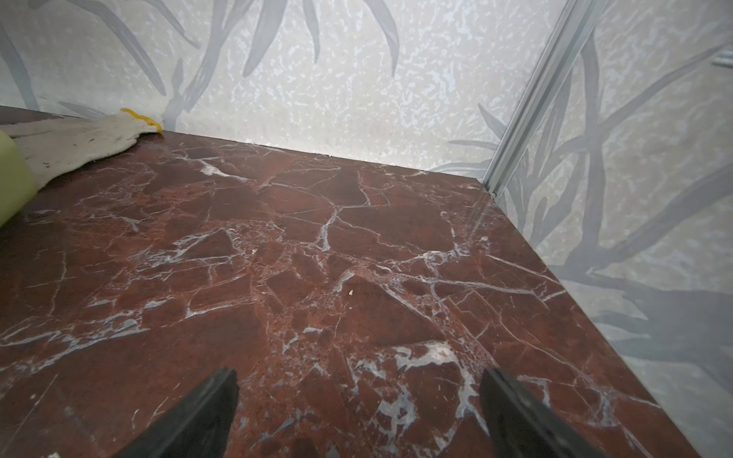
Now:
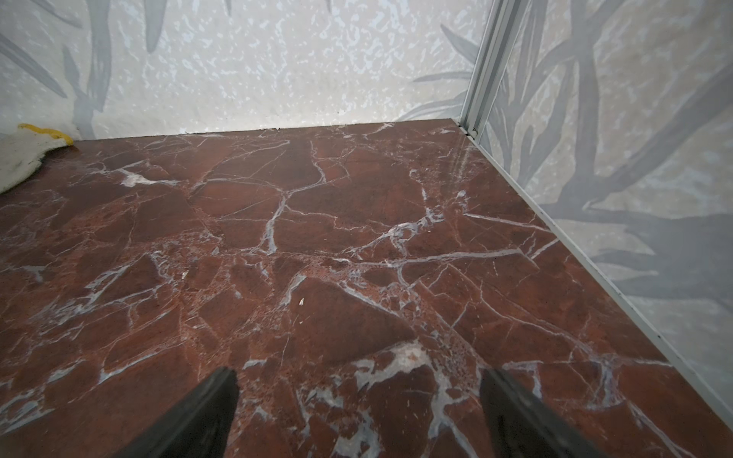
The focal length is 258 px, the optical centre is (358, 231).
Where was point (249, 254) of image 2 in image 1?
[307, 247]
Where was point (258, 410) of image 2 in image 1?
[315, 366]
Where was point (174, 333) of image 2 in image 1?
[246, 294]
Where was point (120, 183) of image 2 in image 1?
[199, 170]
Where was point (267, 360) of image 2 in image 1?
[323, 330]
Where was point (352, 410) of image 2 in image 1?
[393, 383]
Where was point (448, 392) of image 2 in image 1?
[472, 386]
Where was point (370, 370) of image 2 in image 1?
[408, 356]
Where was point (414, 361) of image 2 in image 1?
[444, 357]
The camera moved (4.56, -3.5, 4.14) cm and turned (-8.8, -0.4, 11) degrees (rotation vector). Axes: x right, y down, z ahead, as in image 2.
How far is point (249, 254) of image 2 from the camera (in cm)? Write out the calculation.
In image 1: (307, 247)
Lens distortion: small
Corrected for the turn = (307, 247) rotated by (8.8, 0.4, -11) degrees = (309, 217)
Shift in x = 309 - 249 = 60 px
Pixels from centre = 309 - 358 = -49 px
Depth = (focal length * move right - pixels from centre * move ahead) / shift = (258 * 4.56 - (-49) * 4.14) / 60 = (1176.48 - (-202.86)) / 60 = 1379.34 / 60 = 23.0 cm
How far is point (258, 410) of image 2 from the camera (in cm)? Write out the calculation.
In image 1: (315, 366)
Lens distortion: small, but non-square pixels can throw off triangulation
Estimated depth ~ 15.3 cm
